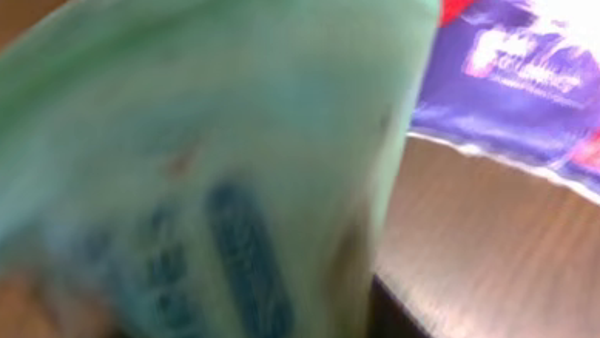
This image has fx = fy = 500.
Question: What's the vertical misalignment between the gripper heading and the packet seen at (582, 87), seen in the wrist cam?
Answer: up: 0.3 cm

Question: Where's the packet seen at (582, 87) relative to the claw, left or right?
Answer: right

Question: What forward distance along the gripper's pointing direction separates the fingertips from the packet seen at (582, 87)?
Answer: 9.5 cm

